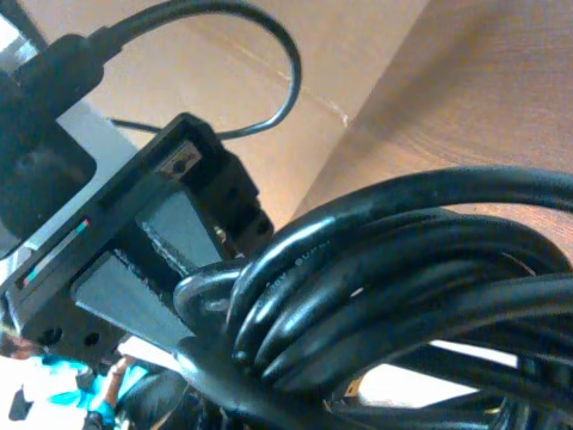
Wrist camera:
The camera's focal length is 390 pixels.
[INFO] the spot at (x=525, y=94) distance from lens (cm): 48.9
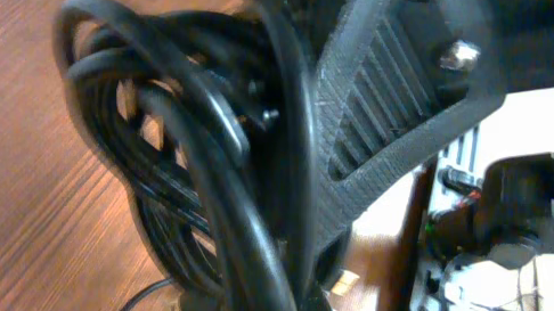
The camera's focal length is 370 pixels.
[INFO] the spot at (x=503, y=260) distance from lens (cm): 32.7
